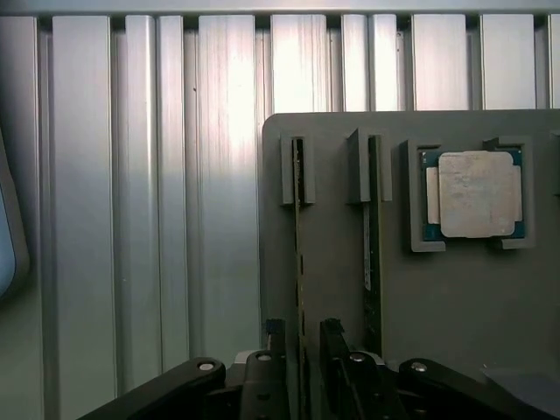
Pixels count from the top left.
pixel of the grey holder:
332,289
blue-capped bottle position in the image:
blue-capped bottle not found
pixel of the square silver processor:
475,194
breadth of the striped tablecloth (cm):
not visible
